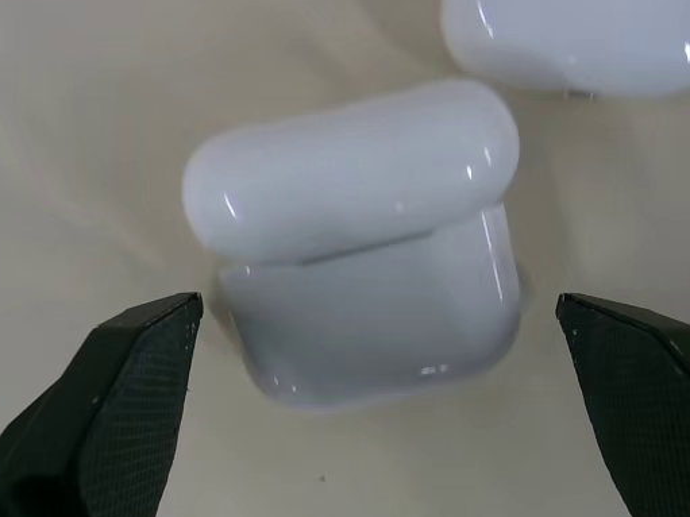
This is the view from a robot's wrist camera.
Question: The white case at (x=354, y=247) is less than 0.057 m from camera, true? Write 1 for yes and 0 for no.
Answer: 0

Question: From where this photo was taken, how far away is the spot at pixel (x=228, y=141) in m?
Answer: 0.08 m

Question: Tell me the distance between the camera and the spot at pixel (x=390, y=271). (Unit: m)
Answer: 0.09 m

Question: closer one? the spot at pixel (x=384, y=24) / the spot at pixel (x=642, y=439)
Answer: the spot at pixel (x=642, y=439)

